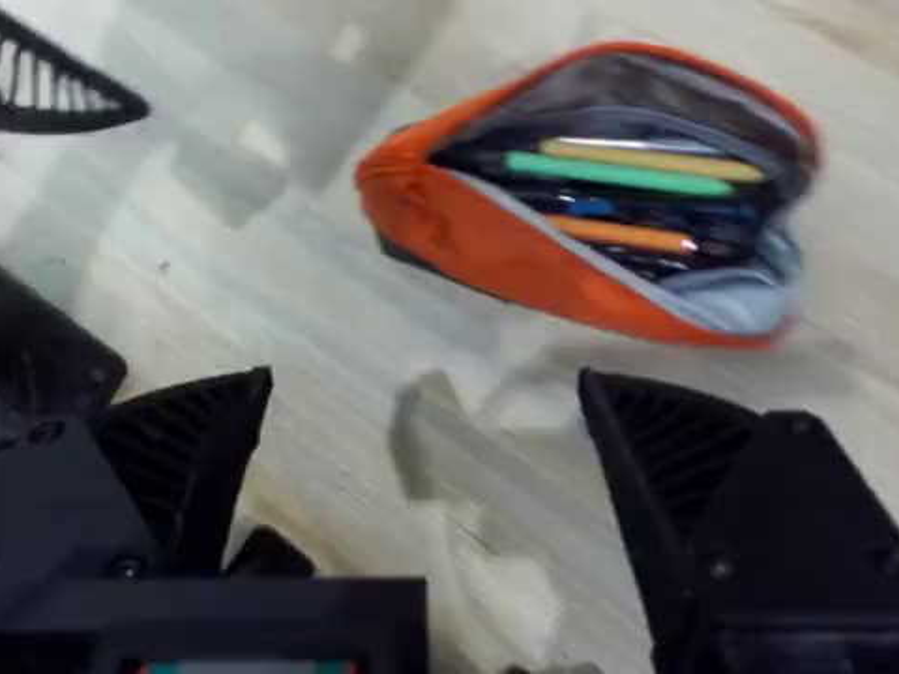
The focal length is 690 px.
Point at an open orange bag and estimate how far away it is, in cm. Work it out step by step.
Position in the image: (598, 188)
Endpoints: (377, 146), (787, 214)
Size in pixels = √((787 - 377)² + (214 - 146)²) = 416 px
Physical size ≈ 20.4 cm
Distance = focal length · physical size / size in pixels = 690 · 20.4 / 416 = 33.8 cm
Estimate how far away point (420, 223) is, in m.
0.347
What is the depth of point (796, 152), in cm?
30.6
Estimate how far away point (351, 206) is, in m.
0.417
